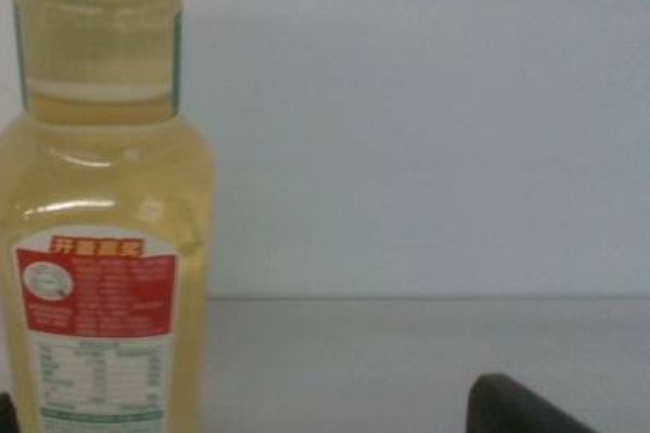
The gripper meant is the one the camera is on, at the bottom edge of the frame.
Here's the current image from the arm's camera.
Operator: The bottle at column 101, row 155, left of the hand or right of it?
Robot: Pretty sure it's left.
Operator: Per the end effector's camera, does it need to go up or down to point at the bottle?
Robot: Shift up.
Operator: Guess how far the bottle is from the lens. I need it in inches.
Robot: That's 7.2 inches.
